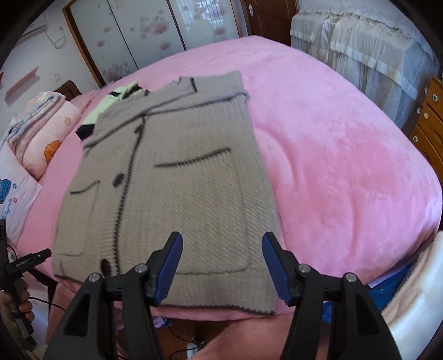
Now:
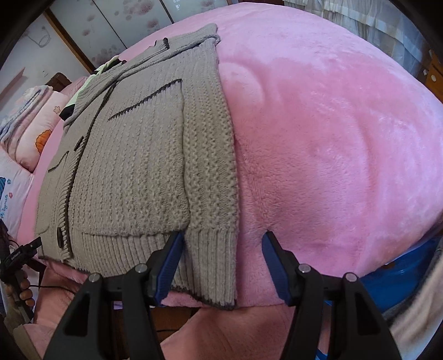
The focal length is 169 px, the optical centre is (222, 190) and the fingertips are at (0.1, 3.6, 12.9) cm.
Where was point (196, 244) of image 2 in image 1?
[255, 278]
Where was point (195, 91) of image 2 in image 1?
[245, 165]
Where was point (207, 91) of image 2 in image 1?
[255, 168]
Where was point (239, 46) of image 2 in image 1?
[269, 113]
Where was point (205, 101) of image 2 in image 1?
[255, 178]
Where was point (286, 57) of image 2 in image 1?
[308, 135]
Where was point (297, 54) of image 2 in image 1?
[316, 131]
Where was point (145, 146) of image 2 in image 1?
[212, 208]
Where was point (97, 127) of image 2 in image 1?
[140, 169]
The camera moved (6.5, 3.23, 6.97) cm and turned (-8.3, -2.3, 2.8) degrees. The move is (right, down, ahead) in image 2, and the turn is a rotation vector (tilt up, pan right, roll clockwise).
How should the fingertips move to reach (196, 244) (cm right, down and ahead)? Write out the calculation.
In image 1: (255, 278)
Lens distortion: too large to triangulate
Estimated depth ≈ 10.7 cm
Right of the camera = (x − centre x) × depth / focal length = (196 − 222) × 10.7 / 169 = -1.6 cm
Down from the camera = (y − centre y) × depth / focal length = (244 − 190) × 10.7 / 169 = 3.4 cm
From the fingertips = (right, down, depth) − fingertips = (-1.6, 3.4, 10.7) − (0.1, 3.6, 12.9) = (-1.7, -0.2, -2.2) cm
If I closed now, would that point be between the fingertips? yes
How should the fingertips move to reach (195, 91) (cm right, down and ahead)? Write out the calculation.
In image 1: (245, 165)
Lens distortion: too large to triangulate
Estimated depth ≈ 15.1 cm
Right of the camera ≈ -2.8 cm
Down from the camera ≈ -10.2 cm
From the fingertips = (right, down, depth) − fingertips = (-2.8, -10.2, 15.1) − (0.1, 3.6, 12.9) = (-2.9, -13.8, 2.2) cm
If I closed now, would that point be between the fingertips? no
